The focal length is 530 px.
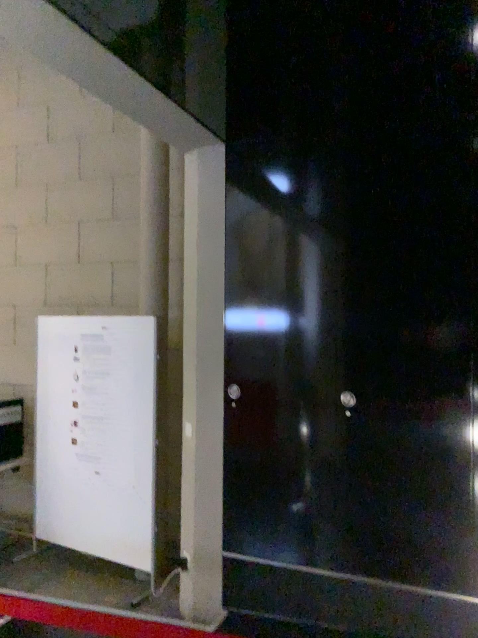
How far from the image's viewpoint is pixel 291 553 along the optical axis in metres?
3.04

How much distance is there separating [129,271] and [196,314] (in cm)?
161

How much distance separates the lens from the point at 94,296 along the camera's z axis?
4934 millimetres

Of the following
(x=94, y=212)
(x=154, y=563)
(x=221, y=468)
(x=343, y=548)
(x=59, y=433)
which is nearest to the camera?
(x=343, y=548)

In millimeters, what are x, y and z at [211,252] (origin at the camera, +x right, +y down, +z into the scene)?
(-165, -377, 3305)

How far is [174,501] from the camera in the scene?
430 cm

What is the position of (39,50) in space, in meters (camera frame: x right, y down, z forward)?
(-0.78, -1.03, 2.08)

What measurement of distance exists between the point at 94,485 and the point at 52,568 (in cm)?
79

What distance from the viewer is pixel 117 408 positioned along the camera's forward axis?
393 centimetres

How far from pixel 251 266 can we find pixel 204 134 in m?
0.81

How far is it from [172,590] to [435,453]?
7.16 feet

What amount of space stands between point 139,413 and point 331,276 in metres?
1.77

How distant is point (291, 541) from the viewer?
3033mm

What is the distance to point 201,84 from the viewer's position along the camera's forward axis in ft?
11.0

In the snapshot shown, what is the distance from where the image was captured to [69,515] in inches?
165

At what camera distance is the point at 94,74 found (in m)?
2.28

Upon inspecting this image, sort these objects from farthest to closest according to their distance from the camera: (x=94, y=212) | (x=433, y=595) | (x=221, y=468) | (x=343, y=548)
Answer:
(x=94, y=212)
(x=221, y=468)
(x=343, y=548)
(x=433, y=595)

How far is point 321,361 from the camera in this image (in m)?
3.00

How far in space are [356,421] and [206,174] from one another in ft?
5.69

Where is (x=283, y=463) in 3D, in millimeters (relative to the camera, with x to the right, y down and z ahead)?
(267, 880, 3070)

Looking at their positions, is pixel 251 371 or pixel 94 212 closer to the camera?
pixel 251 371

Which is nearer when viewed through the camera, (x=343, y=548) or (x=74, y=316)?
(x=343, y=548)
